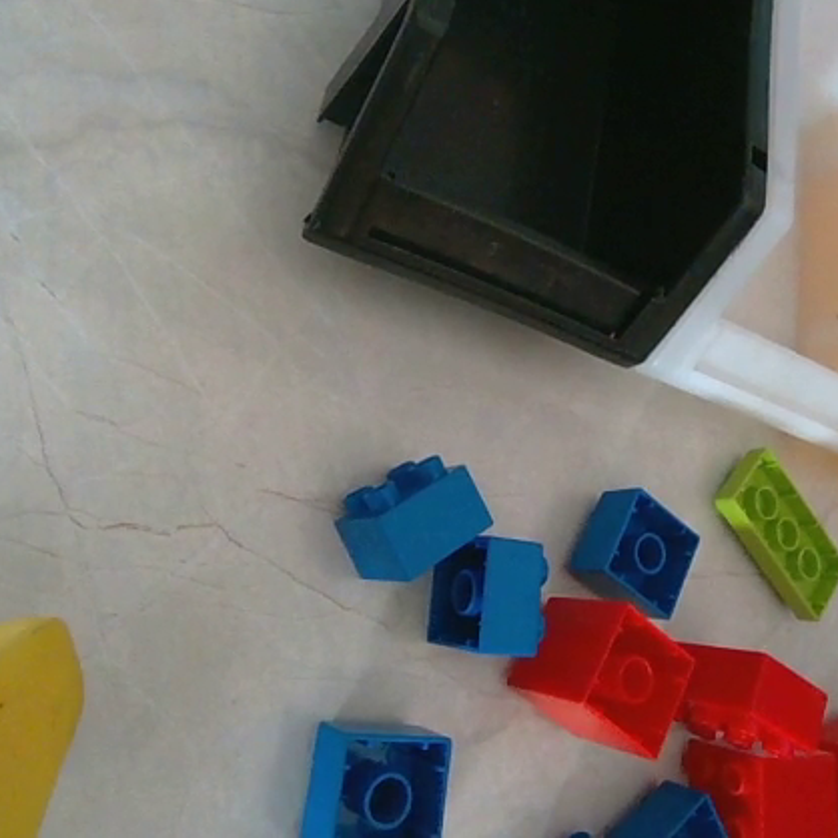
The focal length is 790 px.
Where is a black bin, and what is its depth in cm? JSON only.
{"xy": [548, 101], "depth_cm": 30.6}
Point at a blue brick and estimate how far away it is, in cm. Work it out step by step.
Pixel: (401, 526)
Opposite edges: (348, 553), (474, 486)
Apparent size = sqrt((474 - 348)^2 + (553 - 486)^2) = 143 px
Real size ≈ 4.1 cm
Depth = focal length * real size / apparent size = 790 * 4.1 / 143 = 22.7 cm
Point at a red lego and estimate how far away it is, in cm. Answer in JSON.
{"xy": [606, 676], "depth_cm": 22.2}
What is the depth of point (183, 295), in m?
0.223
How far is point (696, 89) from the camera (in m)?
0.271
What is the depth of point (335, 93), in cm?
24.2
